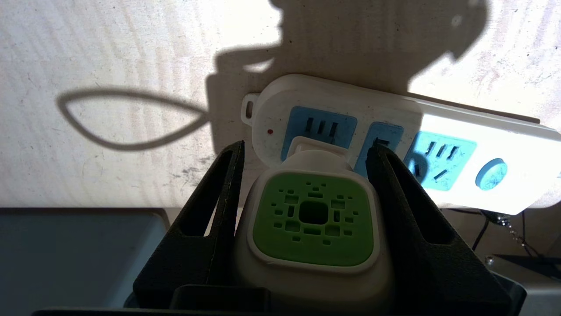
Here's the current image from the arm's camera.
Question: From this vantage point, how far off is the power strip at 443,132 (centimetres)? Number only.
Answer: 15.1

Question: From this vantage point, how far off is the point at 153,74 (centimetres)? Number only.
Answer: 16.9

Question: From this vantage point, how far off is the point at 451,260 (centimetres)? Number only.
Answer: 7.0

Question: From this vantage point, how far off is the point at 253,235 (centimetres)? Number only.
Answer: 8.2

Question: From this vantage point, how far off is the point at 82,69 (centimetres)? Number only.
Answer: 16.9

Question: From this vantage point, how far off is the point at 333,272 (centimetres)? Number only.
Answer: 7.4

